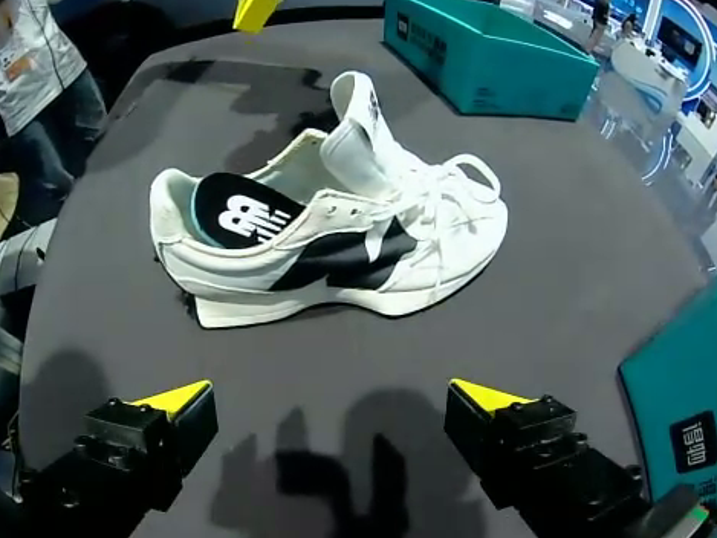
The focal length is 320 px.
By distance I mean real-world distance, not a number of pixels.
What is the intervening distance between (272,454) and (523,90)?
579 mm

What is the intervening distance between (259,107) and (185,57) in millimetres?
429

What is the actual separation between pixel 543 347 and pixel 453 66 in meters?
0.418

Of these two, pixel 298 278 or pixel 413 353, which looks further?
pixel 413 353

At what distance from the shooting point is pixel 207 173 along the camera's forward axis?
13.65 inches

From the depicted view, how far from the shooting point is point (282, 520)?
16.9cm

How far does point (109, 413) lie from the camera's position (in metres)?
0.059

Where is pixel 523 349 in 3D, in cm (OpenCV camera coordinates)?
(14.4, 6.9, 24.9)

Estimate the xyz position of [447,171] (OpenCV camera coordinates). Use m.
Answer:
(0.066, -0.071, 0.225)

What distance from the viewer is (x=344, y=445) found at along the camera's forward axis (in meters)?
0.204

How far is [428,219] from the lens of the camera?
0.737 feet

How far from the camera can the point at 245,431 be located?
8.00 inches

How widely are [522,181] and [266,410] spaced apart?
15.09 inches

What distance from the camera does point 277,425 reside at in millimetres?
208

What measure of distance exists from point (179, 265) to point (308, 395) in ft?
0.423

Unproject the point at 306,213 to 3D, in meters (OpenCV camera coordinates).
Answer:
(-0.028, -0.030, 0.173)

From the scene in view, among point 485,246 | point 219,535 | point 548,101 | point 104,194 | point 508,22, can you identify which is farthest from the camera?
point 508,22

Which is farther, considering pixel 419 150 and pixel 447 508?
pixel 419 150

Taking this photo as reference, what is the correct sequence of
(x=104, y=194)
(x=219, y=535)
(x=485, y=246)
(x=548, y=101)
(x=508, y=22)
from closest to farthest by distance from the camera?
(x=219, y=535), (x=485, y=246), (x=104, y=194), (x=548, y=101), (x=508, y=22)

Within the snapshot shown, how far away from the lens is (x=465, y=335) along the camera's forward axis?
0.255 metres

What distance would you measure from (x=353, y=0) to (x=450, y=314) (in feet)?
8.792

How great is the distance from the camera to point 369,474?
193mm

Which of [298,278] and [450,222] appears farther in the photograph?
[450,222]
